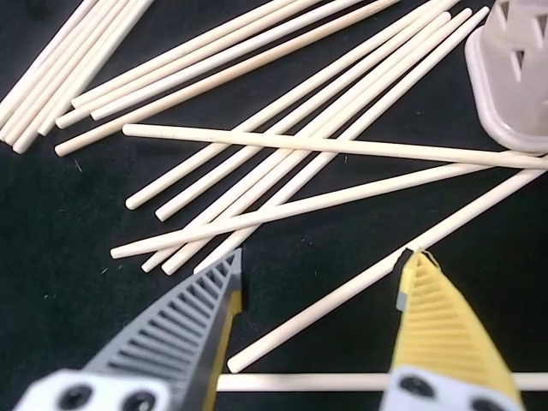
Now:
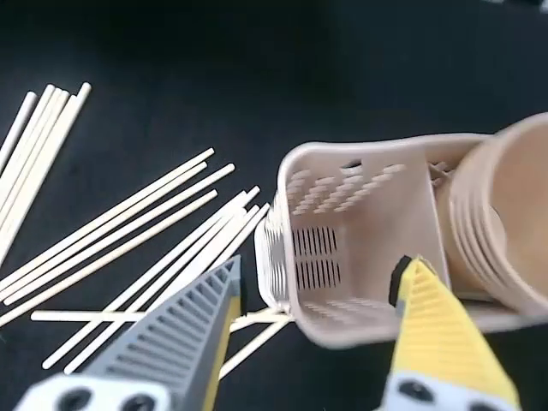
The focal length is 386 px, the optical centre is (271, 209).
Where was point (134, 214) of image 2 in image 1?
[279, 20]
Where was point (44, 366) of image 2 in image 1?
[129, 205]
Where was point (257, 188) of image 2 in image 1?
out of view
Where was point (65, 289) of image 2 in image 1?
[175, 107]
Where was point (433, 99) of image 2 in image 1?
out of view
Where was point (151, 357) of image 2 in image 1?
on the gripper
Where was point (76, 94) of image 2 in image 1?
out of view
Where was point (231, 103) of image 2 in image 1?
out of view
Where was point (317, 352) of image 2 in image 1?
out of view
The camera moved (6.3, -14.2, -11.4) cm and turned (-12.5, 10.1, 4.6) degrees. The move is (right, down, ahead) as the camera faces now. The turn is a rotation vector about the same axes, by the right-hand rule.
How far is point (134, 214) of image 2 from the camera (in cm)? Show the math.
In image 1: (279, 20)
Lens distortion: small
With the camera's turn undone = (279, 20) rotated by (12.5, -10.1, -4.6) degrees = (185, -101)
Shift in y = -101 − 214 = -315 px
Pixels from centre = -101 − 209 = -310 px
Depth = (focal length × move down − pixels from centre × move ahead) ÷ shift = (386 × (-14.2) − (-310) × (-11.4)) ÷ (-315) = (-5481.2 − 3534) ÷ (-315) = -9015.2 ÷ (-315) = 28.6 cm
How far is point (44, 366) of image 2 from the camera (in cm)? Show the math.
In image 1: (129, 205)
Lens distortion: small
With the camera's turn undone = (129, 205) rotated by (12.5, -10.1, -4.6) degrees = (37, 131)
Shift in y = 131 − 366 = -235 px
Pixels from centre = 131 − 209 = -78 px
Depth = (focal length × move down − pixels from centre × move ahead) ÷ shift = (386 × (-14.2) − (-78) × (-11.4)) ÷ (-235) = (-5481.2 − 889.2) ÷ (-235) = -6370.4 ÷ (-235) = 27.1 cm
